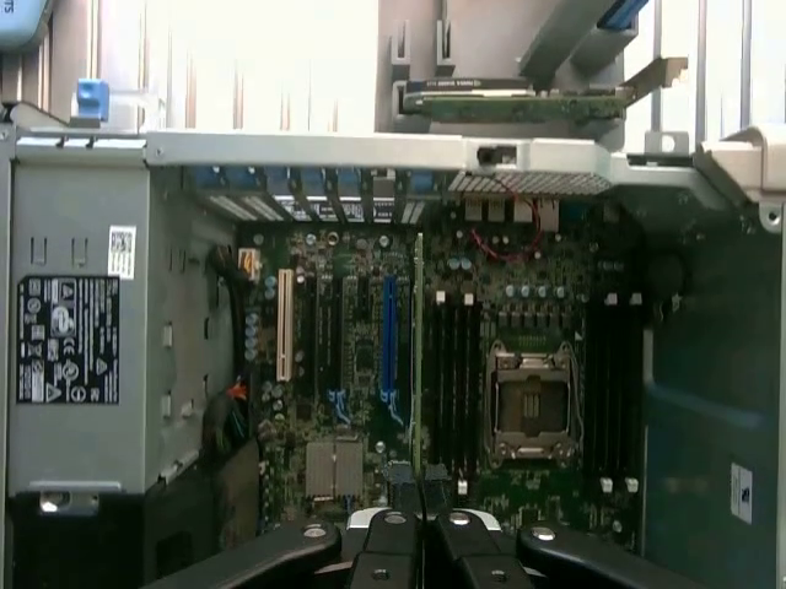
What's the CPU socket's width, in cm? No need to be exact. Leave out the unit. 7
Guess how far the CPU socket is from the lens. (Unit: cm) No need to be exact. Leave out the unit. 39
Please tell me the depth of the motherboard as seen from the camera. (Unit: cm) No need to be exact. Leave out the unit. 39
